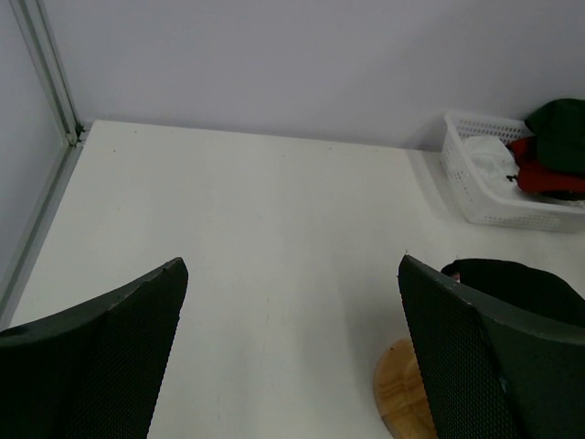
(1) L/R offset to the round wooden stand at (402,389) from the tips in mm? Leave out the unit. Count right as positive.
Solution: 135
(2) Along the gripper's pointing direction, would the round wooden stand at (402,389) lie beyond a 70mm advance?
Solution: No.
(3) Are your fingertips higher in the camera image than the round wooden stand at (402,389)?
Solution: Yes.
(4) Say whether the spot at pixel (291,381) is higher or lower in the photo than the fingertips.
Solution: Lower.
